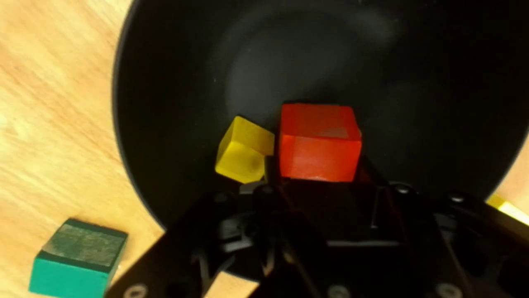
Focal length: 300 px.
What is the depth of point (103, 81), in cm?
16.9
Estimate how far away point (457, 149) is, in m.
0.16
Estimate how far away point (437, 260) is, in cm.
7.8
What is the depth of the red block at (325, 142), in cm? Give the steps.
Actual span ≈ 4.0 cm
Endpoints: (280, 140), (361, 144)
Apparent span = √((361 − 280)² + (144 − 140)²) = 81 px
Distance = focal length × actual span / apparent span = 300 × 4.0 / 81 = 14.8 cm
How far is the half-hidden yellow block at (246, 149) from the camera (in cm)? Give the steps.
Actual span ≈ 3.5 cm
Endpoints: (233, 179), (257, 125)
Apparent span = √((257 − 233)² + (179 − 125)²) = 59 px
Distance = focal length × actual span / apparent span = 300 × 3.5 / 59 = 17.8 cm
